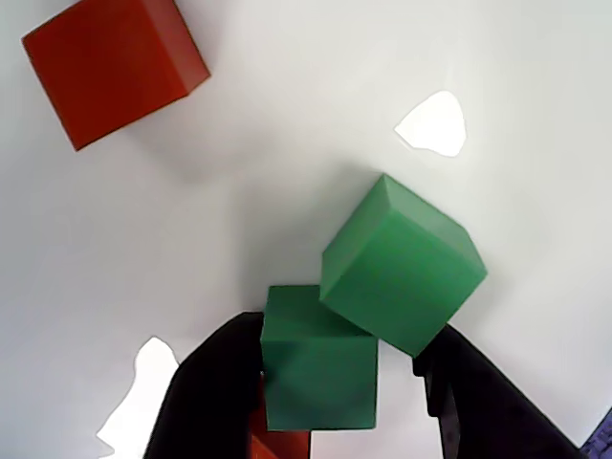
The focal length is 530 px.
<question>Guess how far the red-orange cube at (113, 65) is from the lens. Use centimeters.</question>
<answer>6.7 cm</answer>
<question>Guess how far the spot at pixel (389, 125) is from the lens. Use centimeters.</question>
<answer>9.5 cm</answer>
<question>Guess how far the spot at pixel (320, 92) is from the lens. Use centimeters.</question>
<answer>9.2 cm</answer>
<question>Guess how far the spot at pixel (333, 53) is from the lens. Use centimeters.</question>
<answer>8.9 cm</answer>
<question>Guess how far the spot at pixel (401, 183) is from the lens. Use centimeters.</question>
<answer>10.0 cm</answer>
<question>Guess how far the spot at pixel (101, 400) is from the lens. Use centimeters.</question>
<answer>11.2 cm</answer>
